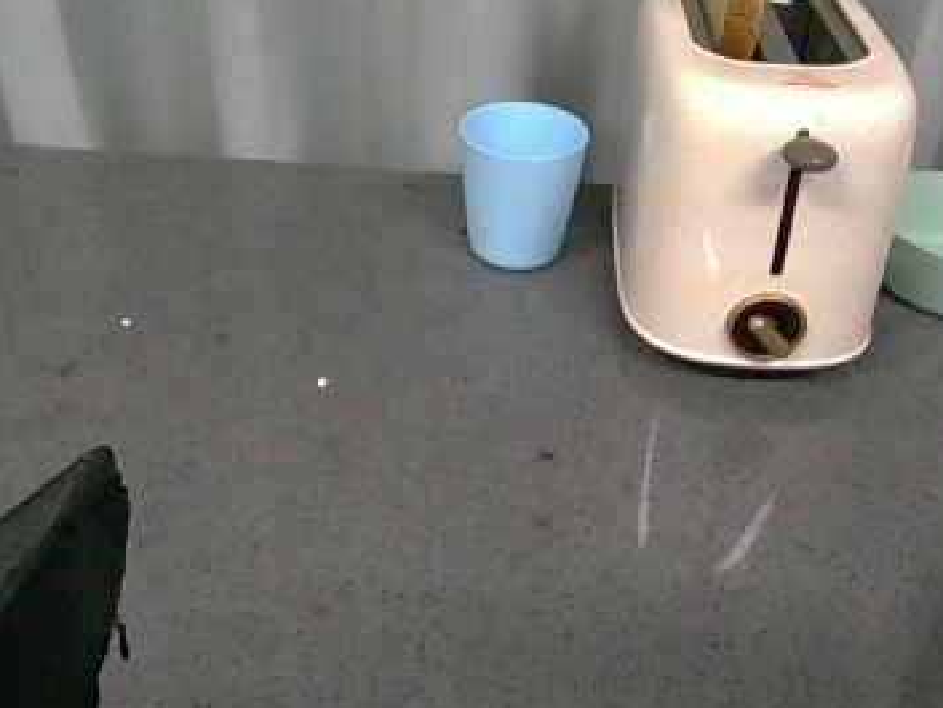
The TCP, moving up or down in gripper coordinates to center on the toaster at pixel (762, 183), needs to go 0.15 m down.
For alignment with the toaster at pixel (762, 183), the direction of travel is right.
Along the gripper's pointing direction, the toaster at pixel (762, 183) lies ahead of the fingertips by 0.38 m.
